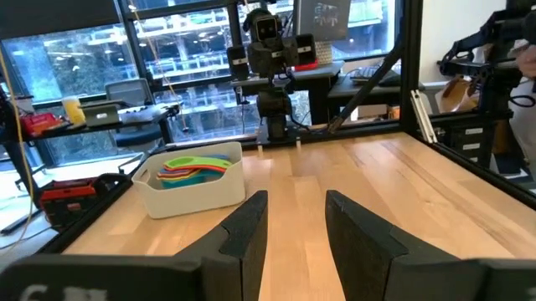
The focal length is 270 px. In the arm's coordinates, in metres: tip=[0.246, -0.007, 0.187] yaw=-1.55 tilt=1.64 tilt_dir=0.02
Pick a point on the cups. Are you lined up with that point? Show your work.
Cups: at (194, 167)
Spot straight below the gripper: below the picture
Offset right in the picture ≈ -0.168 m
Offset up in the picture ≈ 0.383 m
Picture right, in the arm's axes = (cos(yaw), sin(yaw)) = (cos(-1.55), sin(-1.55)) = (0.021, -1.000)
Picture up, in the arm's axes = (-sin(yaw), cos(yaw)) = (1.000, 0.021)
Move = offset right * picture right + offset up * picture up = -0.168 * (0.021, -1.000) + 0.383 * (1.000, 0.021) = (0.379, 0.176) m
New position = tip + move = (0.246, -0.007) + (0.379, 0.176) = (0.625, 0.169) m
Distance to move = sqrt(0.379^2 + 0.176^2) = 0.418 m
Lined up (within 0.02 m)? 0.418 >= 0.02, so no
